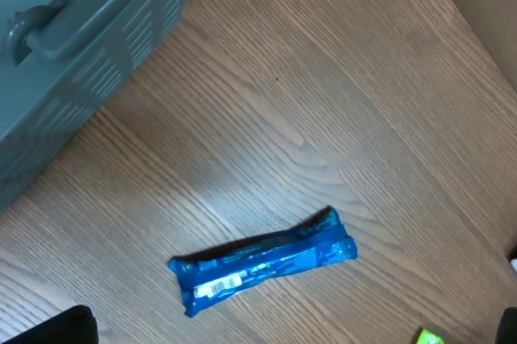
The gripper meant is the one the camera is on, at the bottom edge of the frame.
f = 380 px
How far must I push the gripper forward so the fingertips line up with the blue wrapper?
10.1 inches
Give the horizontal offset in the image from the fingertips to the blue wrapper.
Left 0.4 inches
